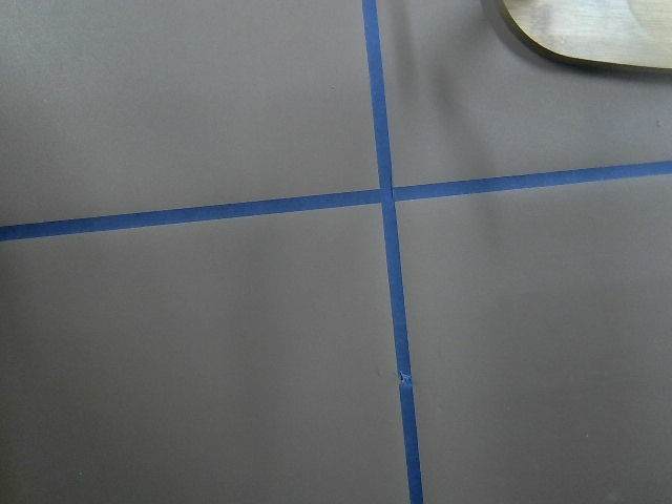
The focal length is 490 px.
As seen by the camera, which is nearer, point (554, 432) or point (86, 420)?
point (86, 420)

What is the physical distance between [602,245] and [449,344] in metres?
0.134

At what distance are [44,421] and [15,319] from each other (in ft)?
0.241

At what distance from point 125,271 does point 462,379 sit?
0.823 feet

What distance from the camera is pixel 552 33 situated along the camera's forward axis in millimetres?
339

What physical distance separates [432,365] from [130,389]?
214mm

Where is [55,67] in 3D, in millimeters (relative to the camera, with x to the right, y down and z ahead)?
(-189, -126, 327)

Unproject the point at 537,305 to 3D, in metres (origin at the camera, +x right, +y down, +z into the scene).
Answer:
(0.146, 0.037, 0.356)

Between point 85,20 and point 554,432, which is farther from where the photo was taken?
point 554,432

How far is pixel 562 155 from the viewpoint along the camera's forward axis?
35.2 centimetres

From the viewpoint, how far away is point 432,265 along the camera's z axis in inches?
13.79

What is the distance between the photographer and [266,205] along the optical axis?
1.118 feet

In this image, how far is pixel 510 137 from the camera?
349mm

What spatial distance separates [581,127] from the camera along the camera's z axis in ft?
1.154

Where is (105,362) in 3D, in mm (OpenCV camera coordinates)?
(-160, 75, 339)

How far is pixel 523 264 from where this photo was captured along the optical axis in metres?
0.354

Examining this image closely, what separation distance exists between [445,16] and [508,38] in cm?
4.8

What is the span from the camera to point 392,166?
0.345 m

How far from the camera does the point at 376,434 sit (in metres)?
0.353

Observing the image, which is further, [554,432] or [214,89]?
[554,432]

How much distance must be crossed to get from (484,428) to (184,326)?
0.752 feet
